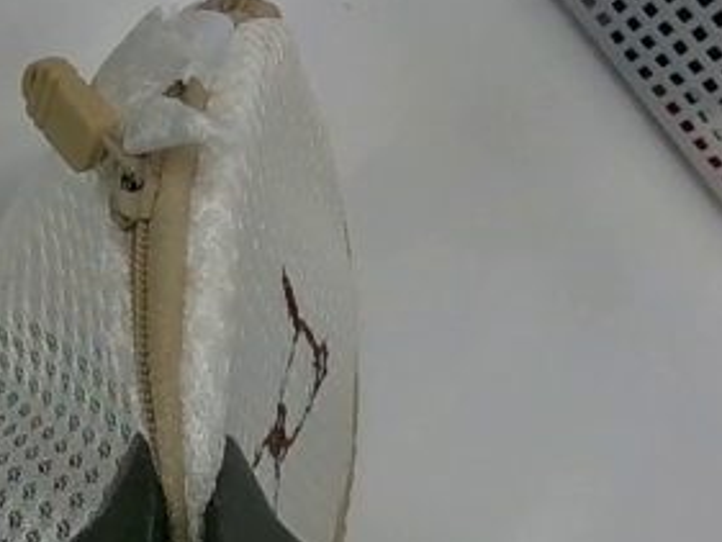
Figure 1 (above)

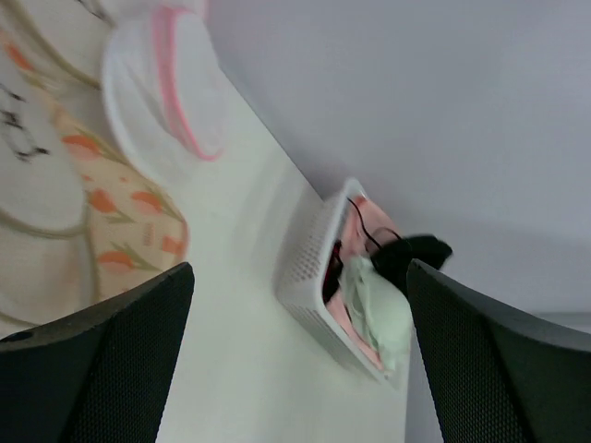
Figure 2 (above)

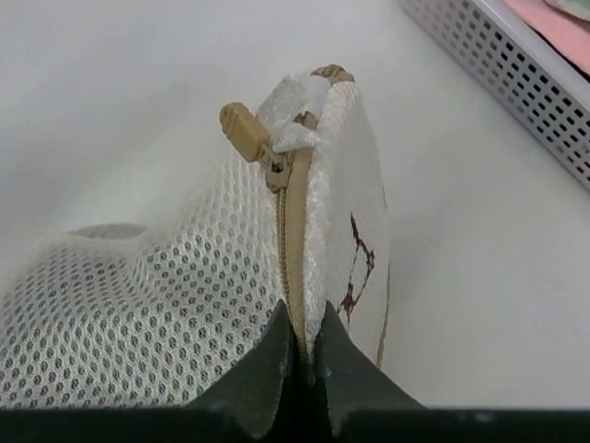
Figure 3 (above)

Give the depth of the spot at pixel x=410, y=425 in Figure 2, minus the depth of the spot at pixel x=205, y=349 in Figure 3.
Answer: 79.2 cm.
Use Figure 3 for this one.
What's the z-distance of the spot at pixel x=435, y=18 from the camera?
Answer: 40.3 cm.
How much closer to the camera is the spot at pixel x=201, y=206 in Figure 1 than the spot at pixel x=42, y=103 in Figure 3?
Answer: 26.5 cm.
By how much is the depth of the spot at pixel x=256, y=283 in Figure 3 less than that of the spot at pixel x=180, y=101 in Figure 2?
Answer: 19.8 cm.
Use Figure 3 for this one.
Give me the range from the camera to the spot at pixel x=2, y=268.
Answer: 35.1 cm.
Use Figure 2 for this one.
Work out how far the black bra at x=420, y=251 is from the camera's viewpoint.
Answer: 61.8 cm.
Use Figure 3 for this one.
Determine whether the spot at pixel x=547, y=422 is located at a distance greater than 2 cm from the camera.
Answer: Yes.
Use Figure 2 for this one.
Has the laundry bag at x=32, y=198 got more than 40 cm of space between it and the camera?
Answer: No.
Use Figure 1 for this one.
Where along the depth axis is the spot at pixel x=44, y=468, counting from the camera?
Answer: 14.8 cm.
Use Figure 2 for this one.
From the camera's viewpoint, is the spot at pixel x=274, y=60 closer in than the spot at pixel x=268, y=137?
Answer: Yes.
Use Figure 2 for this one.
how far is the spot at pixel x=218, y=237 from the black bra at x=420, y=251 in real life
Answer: 34.1 cm.
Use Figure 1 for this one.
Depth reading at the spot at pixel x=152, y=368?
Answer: 12.1 cm.
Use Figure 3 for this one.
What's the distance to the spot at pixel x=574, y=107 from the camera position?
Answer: 32.9 cm.
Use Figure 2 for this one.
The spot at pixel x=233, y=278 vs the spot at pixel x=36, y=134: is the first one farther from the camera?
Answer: Yes.
